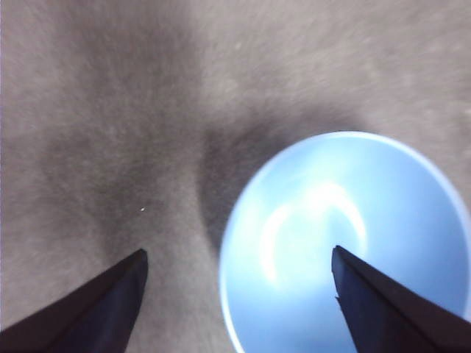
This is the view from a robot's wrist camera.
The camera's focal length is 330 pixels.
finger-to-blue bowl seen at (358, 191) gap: 10.9 centimeters.
